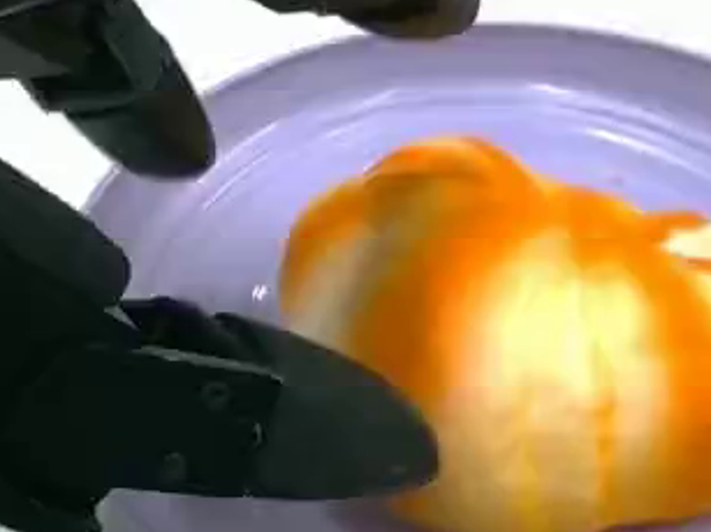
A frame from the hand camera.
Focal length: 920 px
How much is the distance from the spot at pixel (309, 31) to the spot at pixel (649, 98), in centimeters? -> 13.4 centimeters
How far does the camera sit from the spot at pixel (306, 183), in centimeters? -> 25.6 centimeters
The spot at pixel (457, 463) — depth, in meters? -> 0.151 meters
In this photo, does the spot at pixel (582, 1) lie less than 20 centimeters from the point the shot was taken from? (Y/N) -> N
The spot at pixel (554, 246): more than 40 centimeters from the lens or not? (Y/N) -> N
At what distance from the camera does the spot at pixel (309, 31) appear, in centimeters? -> 34.2 centimeters
